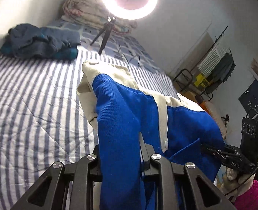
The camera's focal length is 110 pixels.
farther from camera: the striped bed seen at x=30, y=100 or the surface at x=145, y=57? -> surface at x=145, y=57
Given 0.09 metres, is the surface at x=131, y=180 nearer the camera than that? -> yes
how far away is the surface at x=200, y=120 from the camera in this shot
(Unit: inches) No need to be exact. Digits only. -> 8
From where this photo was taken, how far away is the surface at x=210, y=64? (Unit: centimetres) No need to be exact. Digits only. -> 178
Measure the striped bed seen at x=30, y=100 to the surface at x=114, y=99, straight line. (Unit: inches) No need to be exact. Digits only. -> 9
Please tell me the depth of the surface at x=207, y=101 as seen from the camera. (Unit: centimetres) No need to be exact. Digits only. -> 172
